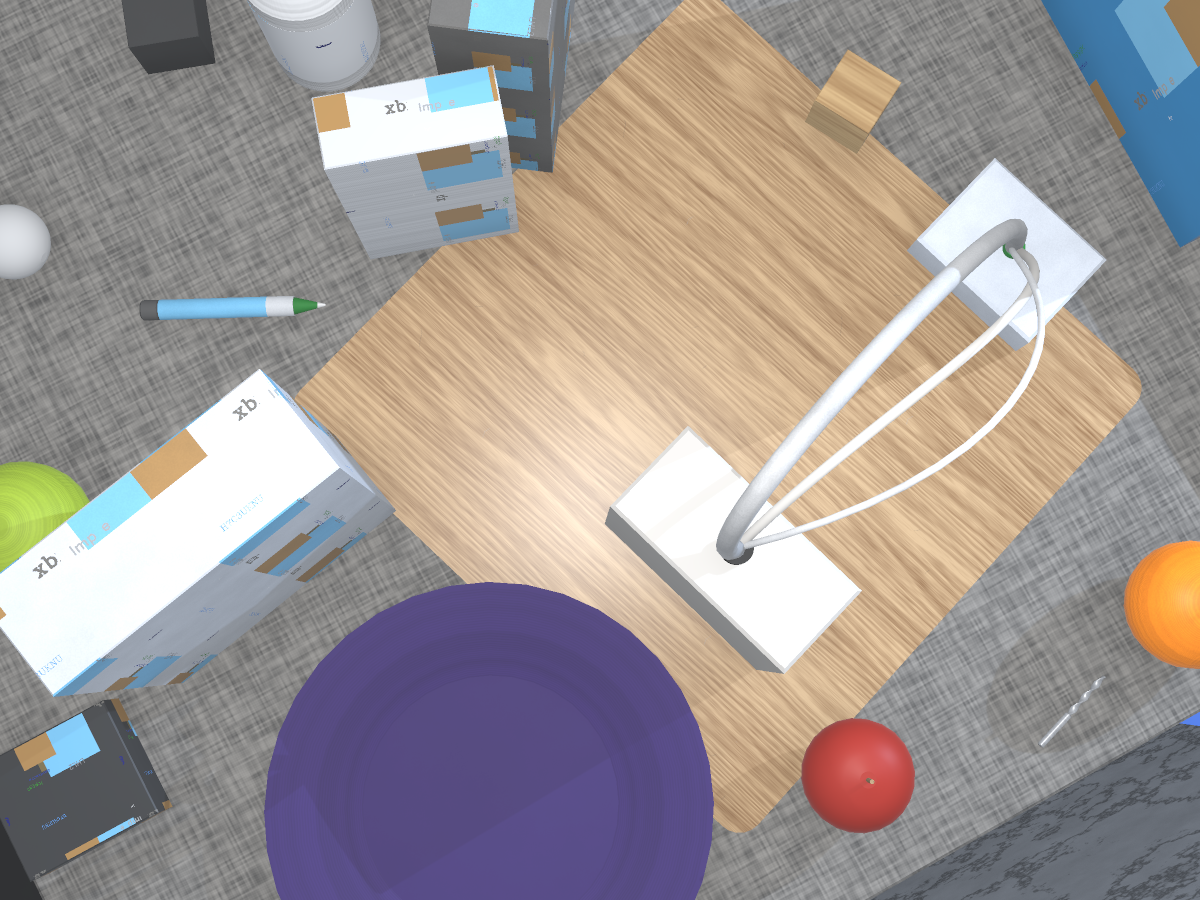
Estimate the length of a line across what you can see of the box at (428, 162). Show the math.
Actual span ≈ 9.2 cm
Endpoints: (330, 180), (508, 148)
Span in pixels = √((508 - 330)² + (180 - 148)²) = 181 px
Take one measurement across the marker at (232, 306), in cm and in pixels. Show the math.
Actual span ≈ 11.0 cm
Endpoints: (139, 310), (325, 304)
Span in pixels = √((325 - 139)² + (310 - 304)²) = 186 px
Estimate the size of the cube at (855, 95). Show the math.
Actual span ≈ 4.9 cm
Endpoints: (830, 136), (874, 66)
Span in pixels = √((874 - 830)² + (136 - 66)²) = 83 px
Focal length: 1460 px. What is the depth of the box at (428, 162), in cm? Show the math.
Depth = focal length · actual span / span in pixels = 1460 · 9.2 / 181 = 74.2 cm
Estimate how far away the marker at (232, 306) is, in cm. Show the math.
Depth = focal length · actual span / span in pixels = 1460 · 11.0 / 186 = 86.3 cm
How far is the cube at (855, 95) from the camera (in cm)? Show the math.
Depth = focal length · actual span / span in pixels = 1460 · 4.9 / 83 = 86.2 cm
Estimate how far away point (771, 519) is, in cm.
73.8
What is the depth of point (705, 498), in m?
0.762
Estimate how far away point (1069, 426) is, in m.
0.892
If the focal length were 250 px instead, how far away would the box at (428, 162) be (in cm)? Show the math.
Depth = focal length · actual span / span in pixels = 250 · 9.2 / 181 = 12.7 cm
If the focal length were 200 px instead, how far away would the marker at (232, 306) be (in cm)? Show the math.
Depth = focal length · actual span / span in pixels = 200 · 11.0 / 186 = 11.8 cm
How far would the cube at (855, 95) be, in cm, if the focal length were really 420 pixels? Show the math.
Depth = focal length · actual span / span in pixels = 420 · 4.9 / 83 = 24.8 cm
